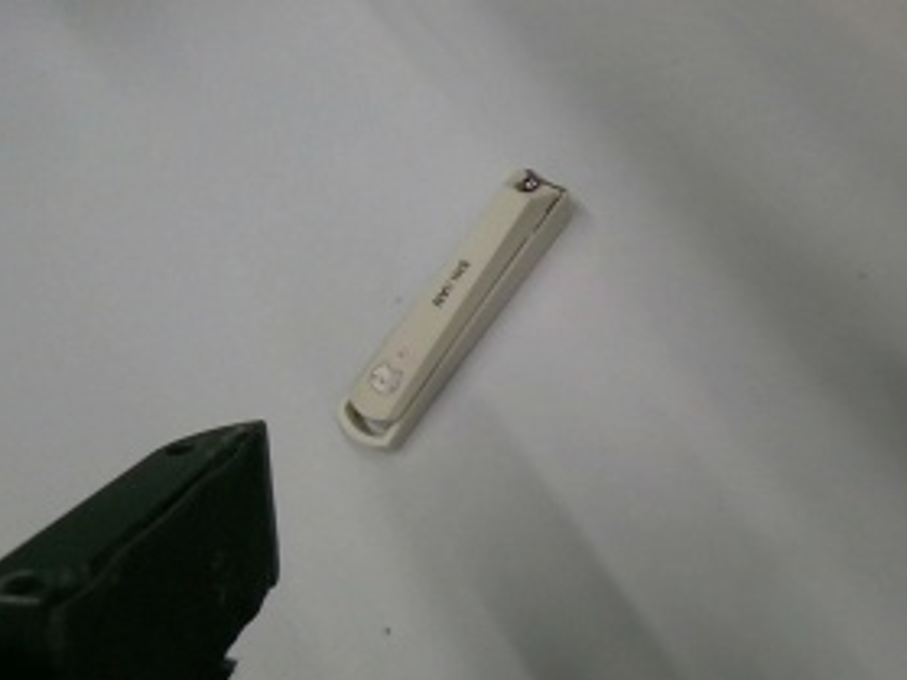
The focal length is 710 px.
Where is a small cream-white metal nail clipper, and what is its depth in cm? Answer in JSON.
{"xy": [456, 307], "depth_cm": 15.1}
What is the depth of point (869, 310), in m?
0.15
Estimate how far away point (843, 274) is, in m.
0.16
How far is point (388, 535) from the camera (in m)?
0.15
